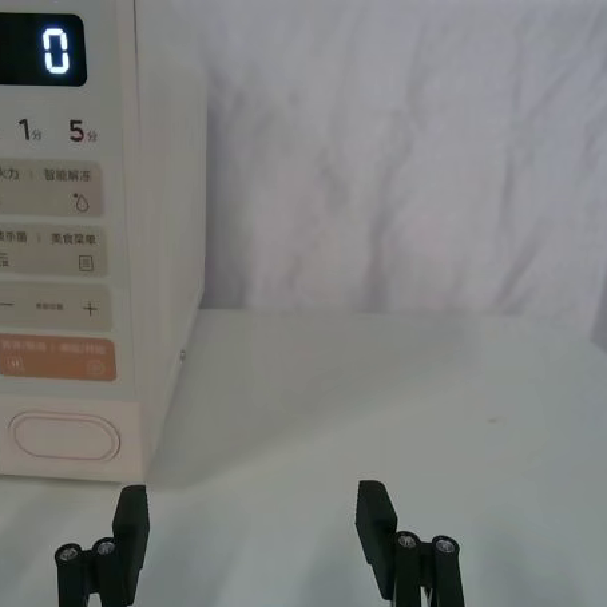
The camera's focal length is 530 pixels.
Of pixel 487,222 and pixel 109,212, pixel 487,222 is lower.
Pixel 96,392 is 7 centimetres above the table.
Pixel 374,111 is 18 centimetres above the table.
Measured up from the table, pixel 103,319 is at 11 centimetres.
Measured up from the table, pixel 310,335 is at 0 centimetres.
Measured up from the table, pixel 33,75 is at 21 centimetres.
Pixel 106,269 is 13 centimetres above the table.
